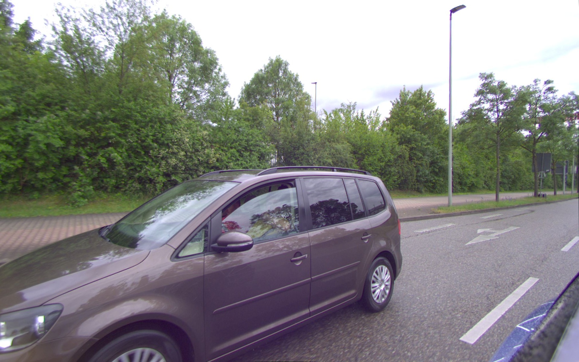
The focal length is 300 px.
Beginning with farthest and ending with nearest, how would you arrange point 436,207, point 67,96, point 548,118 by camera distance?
point 548,118
point 436,207
point 67,96

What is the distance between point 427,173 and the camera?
2828 cm

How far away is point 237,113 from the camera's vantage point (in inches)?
697

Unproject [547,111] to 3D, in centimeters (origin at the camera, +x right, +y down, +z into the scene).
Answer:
(2194, -533, 2511)

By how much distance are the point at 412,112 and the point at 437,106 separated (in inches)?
95.1

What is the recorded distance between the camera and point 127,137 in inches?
497

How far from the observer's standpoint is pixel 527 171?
46.0 m

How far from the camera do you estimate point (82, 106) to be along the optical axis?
11.9 m

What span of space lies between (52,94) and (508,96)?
22171mm

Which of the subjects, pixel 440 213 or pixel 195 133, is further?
pixel 195 133

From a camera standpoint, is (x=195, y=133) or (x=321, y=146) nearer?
(x=195, y=133)

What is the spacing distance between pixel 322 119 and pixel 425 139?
34.1ft

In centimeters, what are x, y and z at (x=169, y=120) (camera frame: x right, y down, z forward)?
(-547, -259, 1410)

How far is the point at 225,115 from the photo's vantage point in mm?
15634

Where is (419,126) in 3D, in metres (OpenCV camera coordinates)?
(12.14, -4.49, 27.15)

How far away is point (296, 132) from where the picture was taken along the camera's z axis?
65.6 feet

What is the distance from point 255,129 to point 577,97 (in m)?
23.8

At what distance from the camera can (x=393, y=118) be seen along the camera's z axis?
92.1 feet

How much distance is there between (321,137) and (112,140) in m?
12.9

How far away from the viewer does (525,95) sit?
54.5 feet

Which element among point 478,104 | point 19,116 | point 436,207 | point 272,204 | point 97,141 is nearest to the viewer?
point 272,204

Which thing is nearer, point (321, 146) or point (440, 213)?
point (440, 213)

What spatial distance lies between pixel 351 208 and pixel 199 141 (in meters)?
11.9
